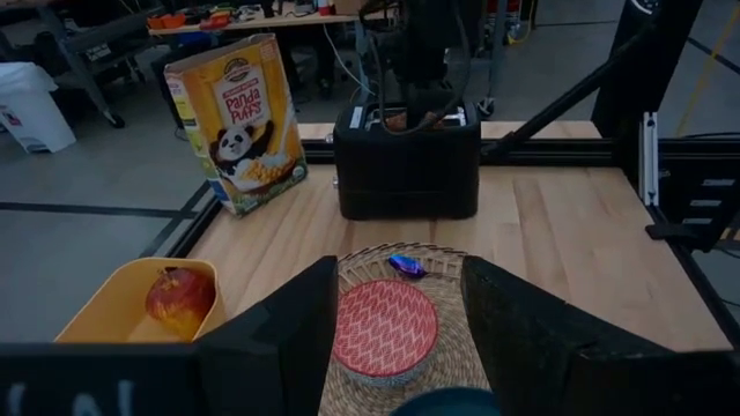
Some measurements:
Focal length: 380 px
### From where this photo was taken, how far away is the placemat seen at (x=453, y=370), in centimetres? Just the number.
41.1

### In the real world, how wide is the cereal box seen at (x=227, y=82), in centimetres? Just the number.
18.6

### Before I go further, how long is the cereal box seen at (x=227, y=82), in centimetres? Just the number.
26.1

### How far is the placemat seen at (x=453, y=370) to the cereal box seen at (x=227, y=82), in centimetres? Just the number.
50.0

